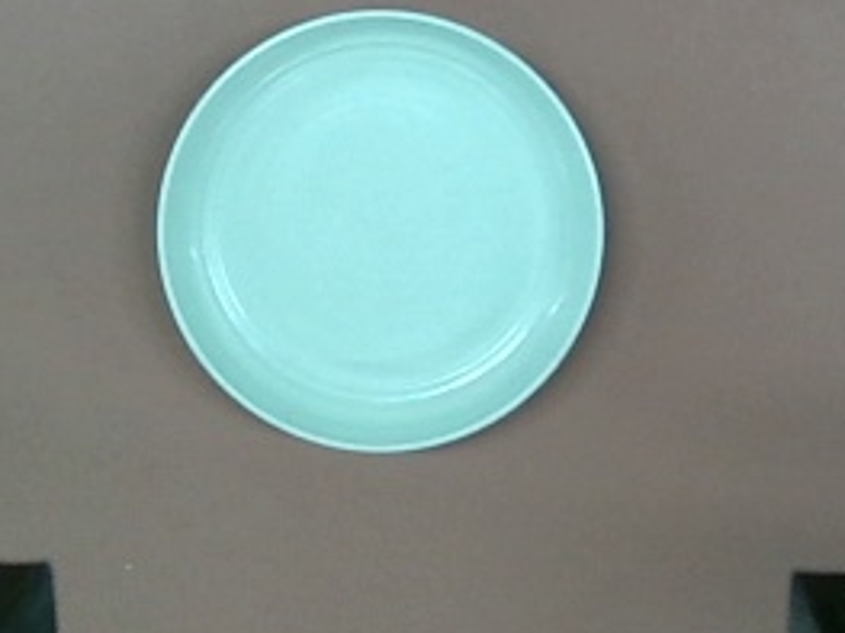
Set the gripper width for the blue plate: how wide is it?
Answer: Approx. 19.9 cm
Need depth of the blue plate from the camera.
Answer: Approx. 57.6 cm
